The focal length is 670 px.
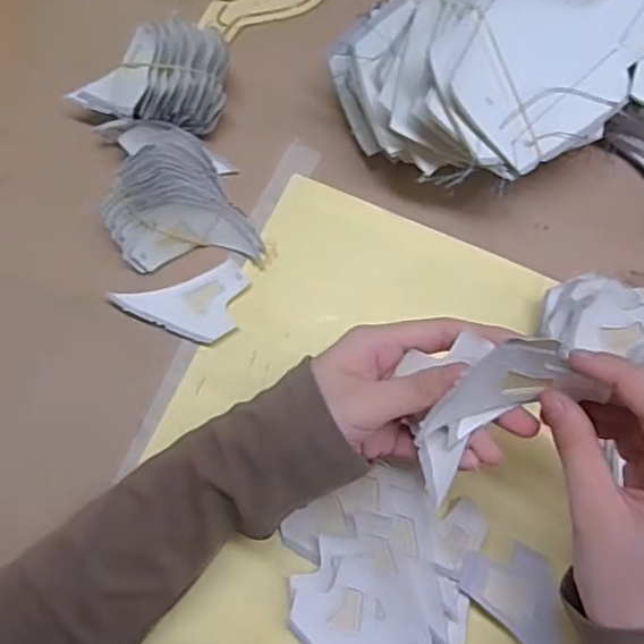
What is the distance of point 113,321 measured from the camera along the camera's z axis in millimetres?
463

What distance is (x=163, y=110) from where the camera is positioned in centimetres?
41.7

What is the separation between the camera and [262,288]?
43.1cm

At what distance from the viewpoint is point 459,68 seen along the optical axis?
0.360 meters

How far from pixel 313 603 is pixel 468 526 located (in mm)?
95

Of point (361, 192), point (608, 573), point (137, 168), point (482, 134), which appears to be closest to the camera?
point (608, 573)

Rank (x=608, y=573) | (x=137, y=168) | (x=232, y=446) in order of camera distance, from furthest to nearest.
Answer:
1. (x=137, y=168)
2. (x=232, y=446)
3. (x=608, y=573)

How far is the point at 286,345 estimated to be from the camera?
42.1cm

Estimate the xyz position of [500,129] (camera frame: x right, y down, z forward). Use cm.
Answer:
(10.0, -10.8, 37.6)

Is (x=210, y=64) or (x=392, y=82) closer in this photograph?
(x=392, y=82)

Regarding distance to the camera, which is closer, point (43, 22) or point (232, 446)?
point (232, 446)

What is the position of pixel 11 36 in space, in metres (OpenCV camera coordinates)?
(-0.228, -0.210, 0.495)

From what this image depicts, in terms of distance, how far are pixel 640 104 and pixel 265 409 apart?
0.944ft

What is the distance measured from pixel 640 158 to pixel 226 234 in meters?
0.271

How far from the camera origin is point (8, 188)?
0.473 meters

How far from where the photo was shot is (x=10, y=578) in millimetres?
337

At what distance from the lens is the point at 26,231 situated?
0.466 m

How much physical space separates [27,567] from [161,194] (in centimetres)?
21.7

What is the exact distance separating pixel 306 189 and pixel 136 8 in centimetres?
19.7

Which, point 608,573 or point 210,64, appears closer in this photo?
point 608,573

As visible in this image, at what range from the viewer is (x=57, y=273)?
0.460 m

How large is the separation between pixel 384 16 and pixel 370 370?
0.212 metres

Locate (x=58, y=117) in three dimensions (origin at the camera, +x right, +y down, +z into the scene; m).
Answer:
(-0.189, -0.147, 0.481)
